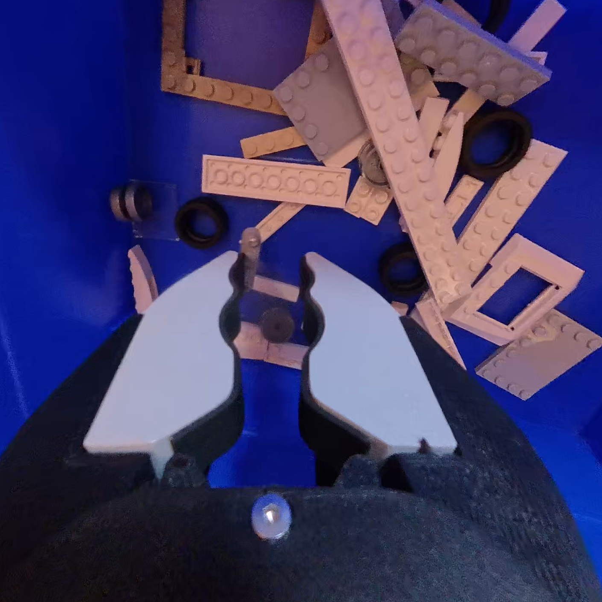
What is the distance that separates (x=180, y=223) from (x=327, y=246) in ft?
0.237

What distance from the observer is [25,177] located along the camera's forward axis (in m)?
0.106

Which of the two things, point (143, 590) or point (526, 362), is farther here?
point (526, 362)

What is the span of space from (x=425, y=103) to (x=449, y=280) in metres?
0.075

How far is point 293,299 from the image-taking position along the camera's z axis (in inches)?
7.09

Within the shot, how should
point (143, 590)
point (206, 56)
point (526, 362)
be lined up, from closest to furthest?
point (143, 590) < point (206, 56) < point (526, 362)

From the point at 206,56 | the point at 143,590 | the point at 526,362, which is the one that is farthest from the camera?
the point at 526,362

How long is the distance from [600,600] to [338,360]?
5.1 cm

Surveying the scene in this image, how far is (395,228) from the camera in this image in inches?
6.38

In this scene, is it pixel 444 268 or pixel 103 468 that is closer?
pixel 103 468

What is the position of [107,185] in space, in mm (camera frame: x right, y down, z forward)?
(-87, -52, 145)

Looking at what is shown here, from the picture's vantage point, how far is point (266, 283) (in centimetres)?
17.7

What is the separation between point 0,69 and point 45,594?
0.412ft

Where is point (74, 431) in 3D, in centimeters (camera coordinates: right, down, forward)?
(-4.3, 2.4, 6.3)

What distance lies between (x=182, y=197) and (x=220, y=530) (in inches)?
5.85

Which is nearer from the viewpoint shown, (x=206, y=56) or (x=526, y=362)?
(x=206, y=56)

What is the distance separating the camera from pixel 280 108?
137 mm

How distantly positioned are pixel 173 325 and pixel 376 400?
0.174 ft

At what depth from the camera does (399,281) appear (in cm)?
17.2

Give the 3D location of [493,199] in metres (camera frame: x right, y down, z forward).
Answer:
(0.080, -0.043, 0.149)

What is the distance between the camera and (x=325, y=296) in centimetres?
10.4

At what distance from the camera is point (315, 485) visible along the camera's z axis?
17.6 cm

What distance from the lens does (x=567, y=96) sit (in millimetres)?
132
